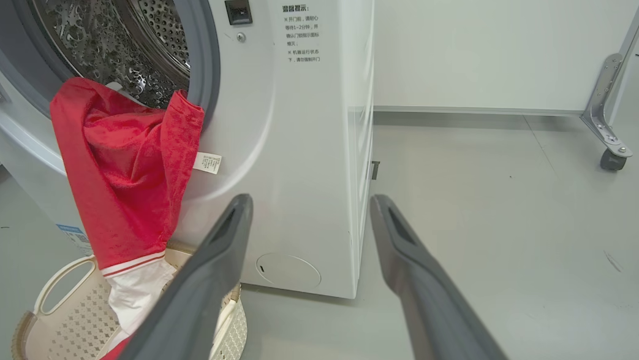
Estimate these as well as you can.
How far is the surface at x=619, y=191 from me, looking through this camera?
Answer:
about 68 centimetres
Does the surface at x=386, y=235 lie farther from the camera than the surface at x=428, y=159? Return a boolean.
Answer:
false
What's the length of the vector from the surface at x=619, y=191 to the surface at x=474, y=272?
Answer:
about 43 centimetres
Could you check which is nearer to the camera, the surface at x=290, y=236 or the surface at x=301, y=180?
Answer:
the surface at x=301, y=180
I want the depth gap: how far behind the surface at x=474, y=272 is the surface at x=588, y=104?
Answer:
about 25 centimetres
